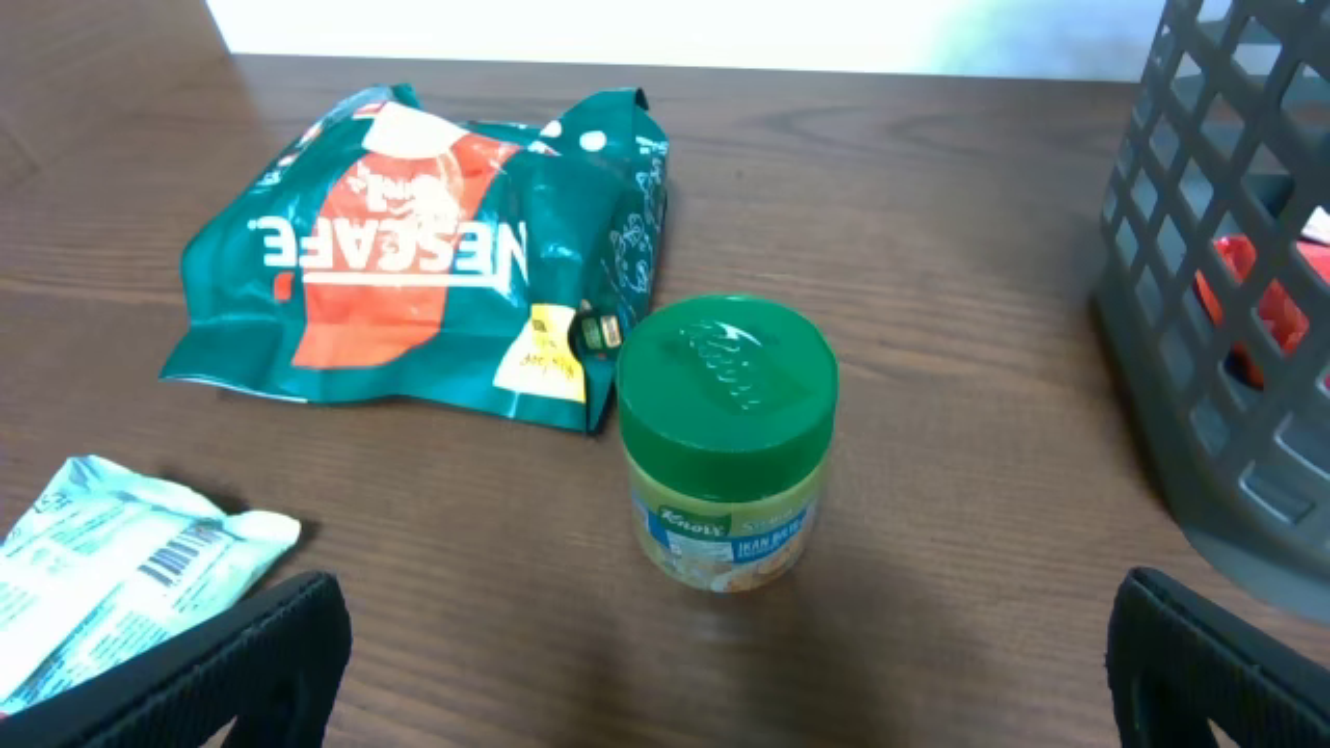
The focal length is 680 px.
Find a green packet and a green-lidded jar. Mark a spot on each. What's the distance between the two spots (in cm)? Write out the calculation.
Green packet: pixel (422, 266), depth ≈ 29.1 cm
Green-lidded jar: pixel (728, 362), depth ≈ 20.0 cm
Offset in the image plane ≈ 13.1 cm
Depth offset = 29.1 - 20.0 = 9.1 cm
Distance = sqrt(offset in the image plane^2 + depth offset^2) = sqrt(13.1^2 + 9.1^2) = 16.0 cm
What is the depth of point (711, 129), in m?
0.48
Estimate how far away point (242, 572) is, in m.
0.23
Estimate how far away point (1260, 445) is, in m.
0.20
